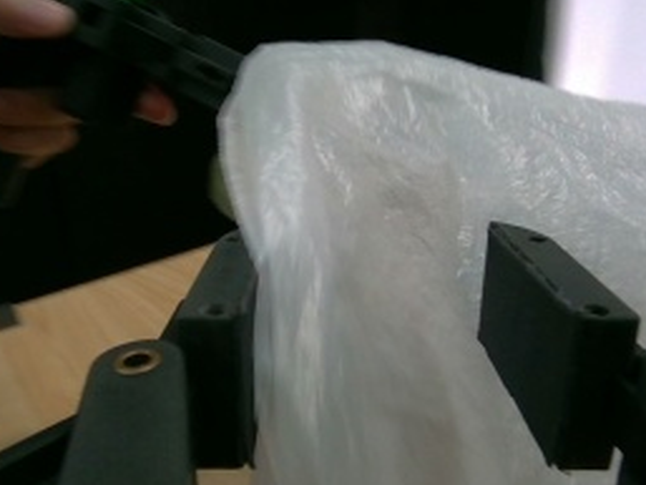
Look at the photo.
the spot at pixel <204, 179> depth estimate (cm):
141.3
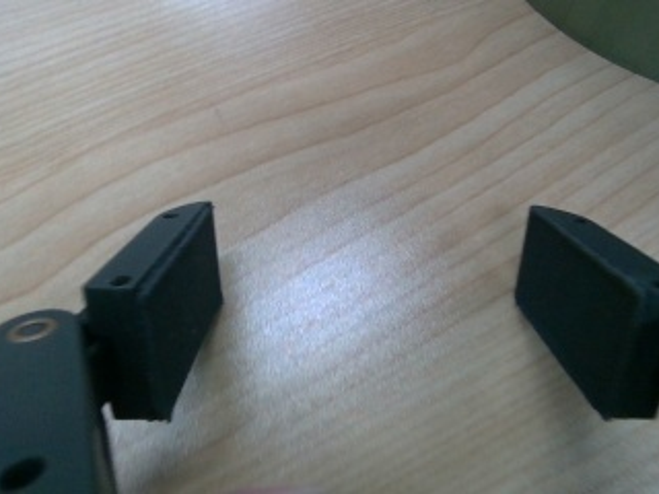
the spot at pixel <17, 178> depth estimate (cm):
11.9
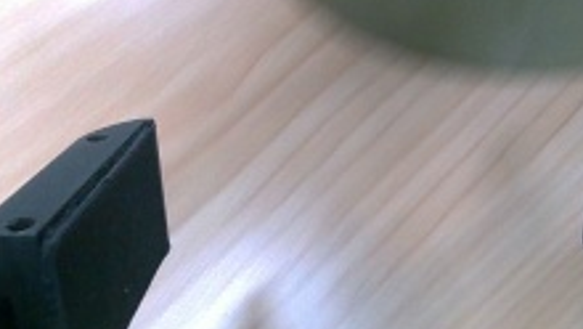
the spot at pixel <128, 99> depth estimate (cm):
16.6
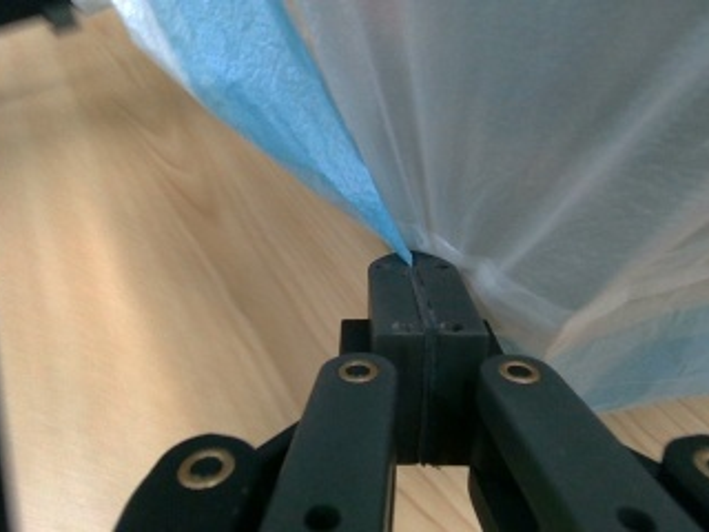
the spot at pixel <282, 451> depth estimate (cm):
6.5
